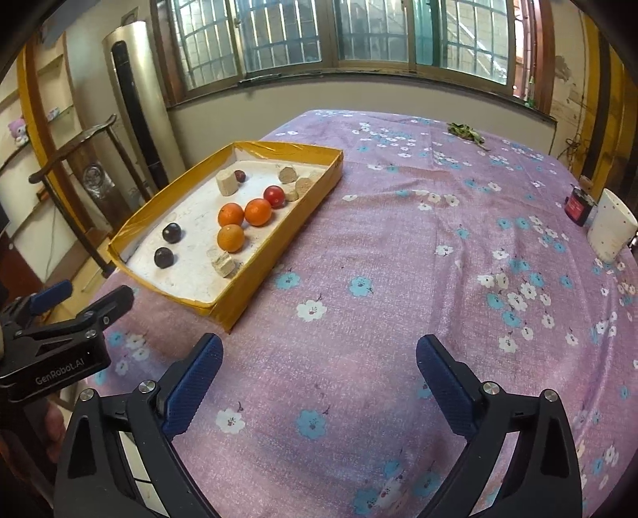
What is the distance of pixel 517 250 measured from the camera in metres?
0.232

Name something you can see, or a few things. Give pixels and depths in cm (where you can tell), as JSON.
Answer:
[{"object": "red fruit", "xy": [274, 196], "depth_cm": 30.6}, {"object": "white cup", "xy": [610, 225]}, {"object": "small red box", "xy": [578, 207]}]

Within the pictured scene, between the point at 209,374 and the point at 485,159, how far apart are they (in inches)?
23.51

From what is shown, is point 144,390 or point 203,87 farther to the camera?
point 203,87

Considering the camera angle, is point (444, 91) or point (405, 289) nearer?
point (405, 289)

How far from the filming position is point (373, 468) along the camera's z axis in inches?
4.64

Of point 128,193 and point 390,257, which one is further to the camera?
point 128,193

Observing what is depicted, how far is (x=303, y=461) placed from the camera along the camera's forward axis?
0.125 metres

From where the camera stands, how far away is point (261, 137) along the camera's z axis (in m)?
1.500

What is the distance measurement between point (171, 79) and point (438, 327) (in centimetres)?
225.8

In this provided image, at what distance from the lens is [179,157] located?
1617 mm

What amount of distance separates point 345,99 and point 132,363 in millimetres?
1473

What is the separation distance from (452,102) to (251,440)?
4.918 ft

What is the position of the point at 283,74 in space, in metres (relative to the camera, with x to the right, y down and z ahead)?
(-0.205, -1.179, 1.161)

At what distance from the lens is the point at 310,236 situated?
280mm

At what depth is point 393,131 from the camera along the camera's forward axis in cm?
52.5

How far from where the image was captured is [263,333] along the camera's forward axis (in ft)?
0.661

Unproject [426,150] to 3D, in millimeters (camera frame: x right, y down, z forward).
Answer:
(231, -245, 438)
